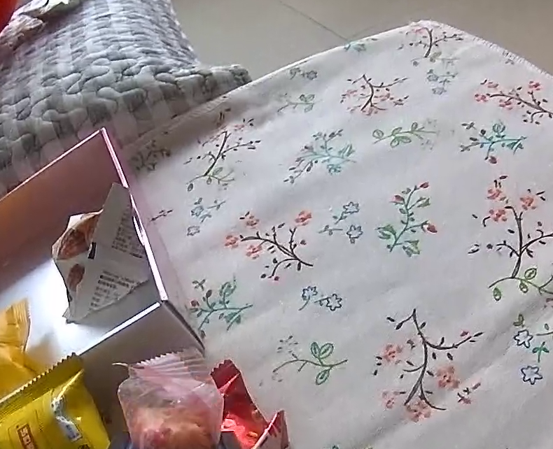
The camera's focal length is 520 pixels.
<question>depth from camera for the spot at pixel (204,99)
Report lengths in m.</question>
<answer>0.41 m.</answer>
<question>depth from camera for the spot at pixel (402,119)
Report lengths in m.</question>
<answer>0.34 m.</answer>
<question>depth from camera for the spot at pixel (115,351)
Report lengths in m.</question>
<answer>0.23 m.</answer>
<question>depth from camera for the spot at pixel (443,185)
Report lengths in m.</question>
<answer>0.29 m.</answer>
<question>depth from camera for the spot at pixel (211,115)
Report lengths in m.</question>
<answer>0.40 m.</answer>
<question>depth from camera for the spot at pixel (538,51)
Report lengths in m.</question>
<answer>0.90 m.</answer>
